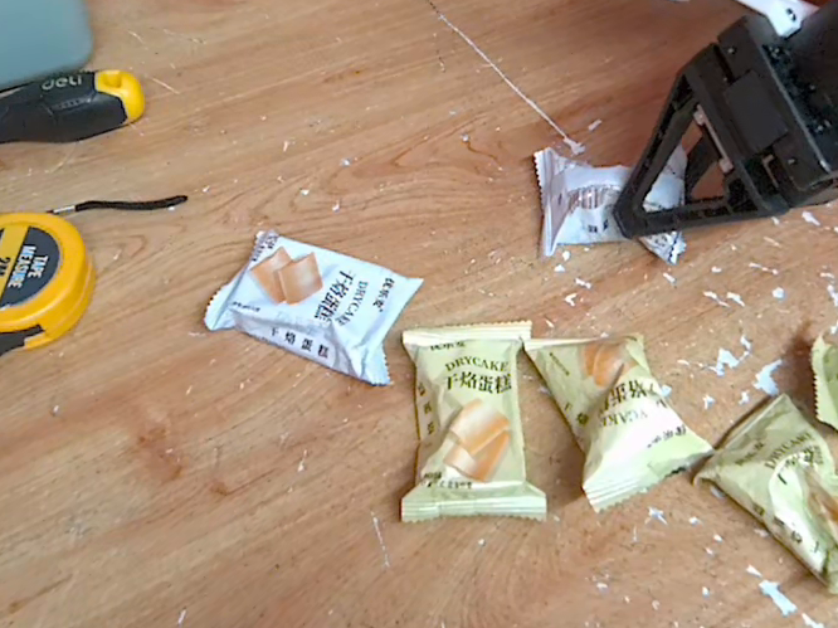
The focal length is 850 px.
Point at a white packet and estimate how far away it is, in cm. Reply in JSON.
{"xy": [303, 300], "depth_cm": 35.6}
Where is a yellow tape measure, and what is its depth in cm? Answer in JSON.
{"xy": [18, 273], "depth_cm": 35.5}
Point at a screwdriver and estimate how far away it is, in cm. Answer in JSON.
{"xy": [68, 105], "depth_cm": 41.0}
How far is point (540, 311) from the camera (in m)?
0.381
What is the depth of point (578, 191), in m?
0.414
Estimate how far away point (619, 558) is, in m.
0.318
